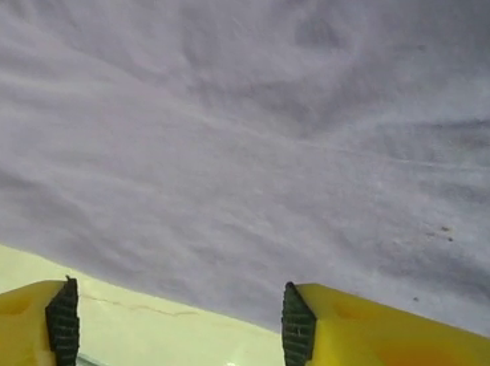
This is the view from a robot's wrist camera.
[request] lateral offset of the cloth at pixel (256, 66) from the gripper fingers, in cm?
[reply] 2.2 cm to the right
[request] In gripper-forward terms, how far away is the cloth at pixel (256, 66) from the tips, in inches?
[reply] 2.9 in
